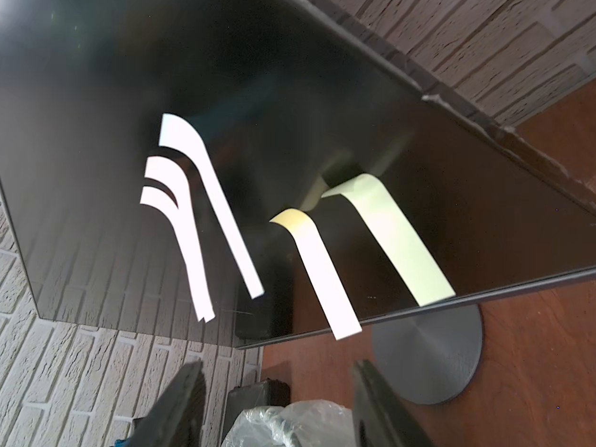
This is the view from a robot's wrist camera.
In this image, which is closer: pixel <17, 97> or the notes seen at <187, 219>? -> Pixel <17, 97>
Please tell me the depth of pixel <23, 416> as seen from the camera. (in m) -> 0.676 m
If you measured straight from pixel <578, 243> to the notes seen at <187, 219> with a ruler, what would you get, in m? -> 0.226 m
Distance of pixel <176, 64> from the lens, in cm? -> 10.0 cm
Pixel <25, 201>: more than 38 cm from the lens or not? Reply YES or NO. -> NO
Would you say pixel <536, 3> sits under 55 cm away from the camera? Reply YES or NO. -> YES
